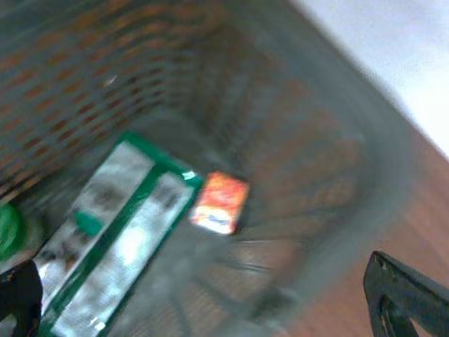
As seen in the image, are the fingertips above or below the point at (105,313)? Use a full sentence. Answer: In the image, the fingertips are above the point at (105,313).
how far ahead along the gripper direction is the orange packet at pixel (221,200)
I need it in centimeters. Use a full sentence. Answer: The fingertips would draw level with the orange packet at pixel (221,200) after a forward move of 28.6 cm.
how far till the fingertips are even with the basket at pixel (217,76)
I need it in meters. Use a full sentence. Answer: The axial distance from the jaws to the basket at pixel (217,76) is 0.281 m.
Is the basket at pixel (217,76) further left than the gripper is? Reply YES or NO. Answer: NO
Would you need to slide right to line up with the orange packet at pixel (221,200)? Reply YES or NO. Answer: YES
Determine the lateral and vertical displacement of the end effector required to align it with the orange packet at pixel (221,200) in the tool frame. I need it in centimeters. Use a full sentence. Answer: To center the orange packet at pixel (221,200) on the tool axis, the gripper moves 3.3 cm right and 14.9 cm down.
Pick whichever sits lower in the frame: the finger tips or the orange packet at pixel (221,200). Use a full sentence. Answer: In the frame, the finger tips appear lower than the orange packet at pixel (221,200).
